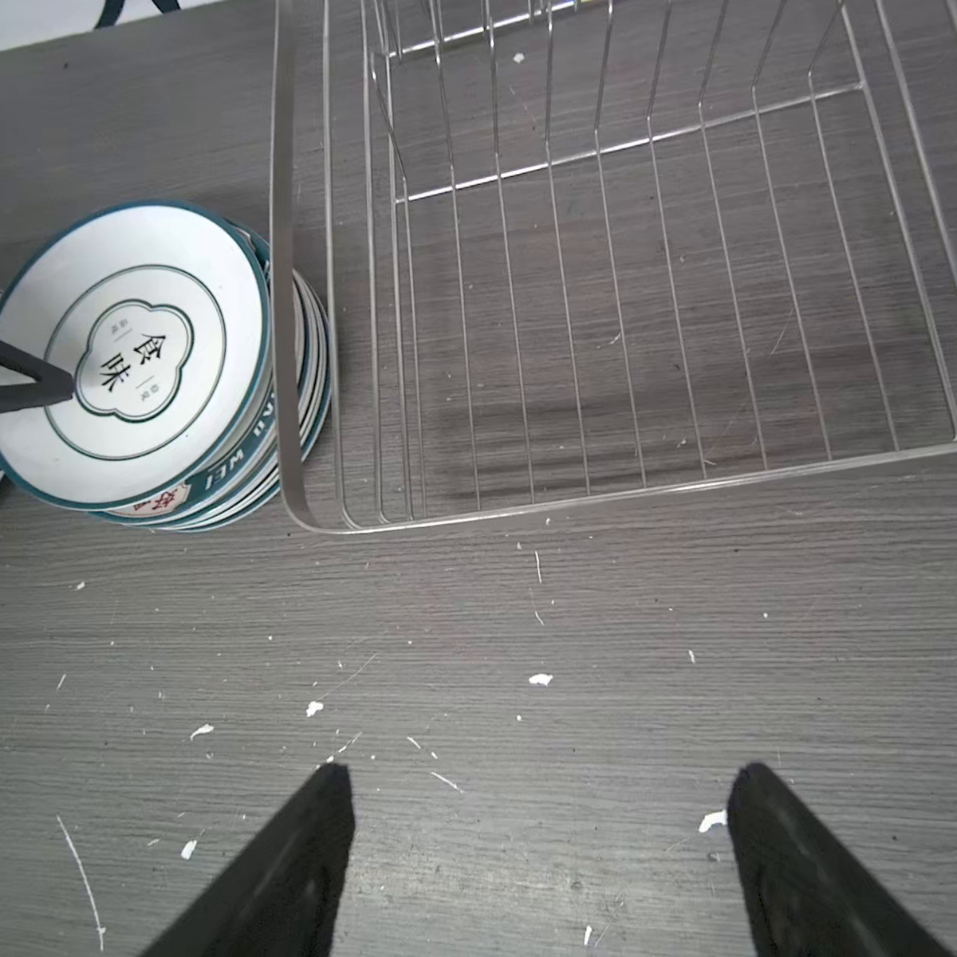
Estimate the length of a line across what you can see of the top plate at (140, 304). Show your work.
Physical span ≈ 16.1 cm
Opposite edges: (116, 506), (140, 203)
Span in the image = √((140 − 116)² + (506 − 203)²) = 304 px
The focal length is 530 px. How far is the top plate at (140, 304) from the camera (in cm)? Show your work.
Depth = focal length × physical span ÷ span in the image = 530 × 16.1 ÷ 304 = 28.1 cm
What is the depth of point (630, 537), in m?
0.30
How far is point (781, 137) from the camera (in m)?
0.32
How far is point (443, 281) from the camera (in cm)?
35.0
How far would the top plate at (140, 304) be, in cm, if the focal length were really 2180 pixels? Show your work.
Depth = focal length × physical span ÷ span in the image = 2180 × 16.1 ÷ 304 = 115.5 cm
